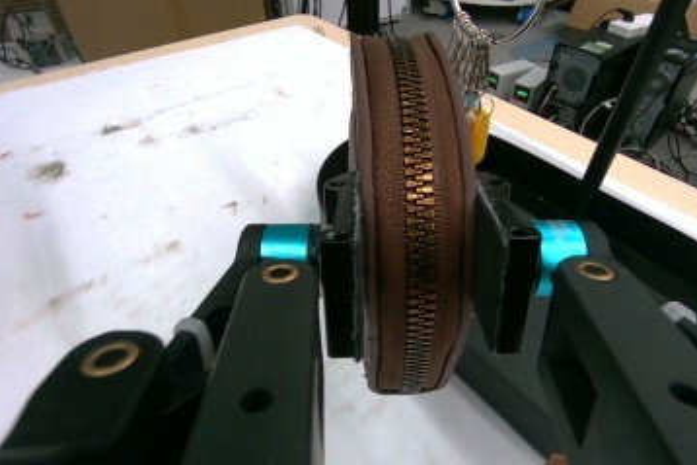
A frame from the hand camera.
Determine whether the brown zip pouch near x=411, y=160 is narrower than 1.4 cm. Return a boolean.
false
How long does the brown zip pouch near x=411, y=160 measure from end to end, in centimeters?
9.2 cm
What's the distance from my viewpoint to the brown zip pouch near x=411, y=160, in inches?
3.6 in
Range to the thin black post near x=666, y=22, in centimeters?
19.2 cm
